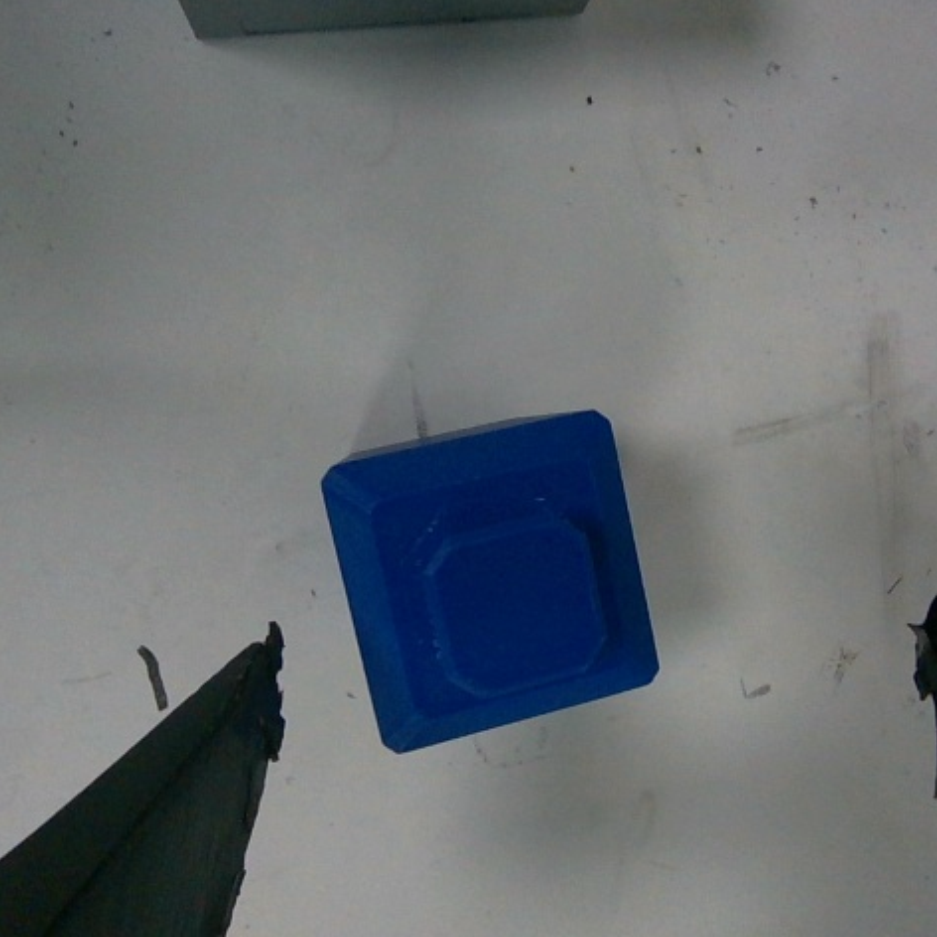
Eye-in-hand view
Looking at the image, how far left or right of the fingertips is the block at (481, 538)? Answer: About 1 cm to the left, I think.
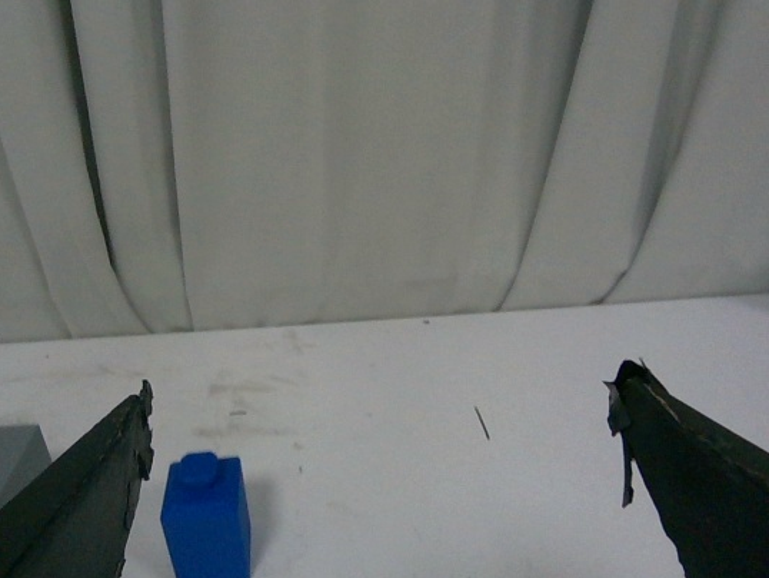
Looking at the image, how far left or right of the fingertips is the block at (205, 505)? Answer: About 7 cm to the left, I think.
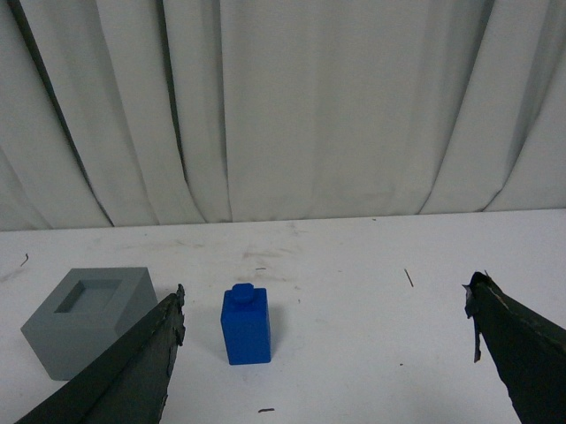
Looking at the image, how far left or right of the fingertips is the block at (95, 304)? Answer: About 21 cm to the left, I think.
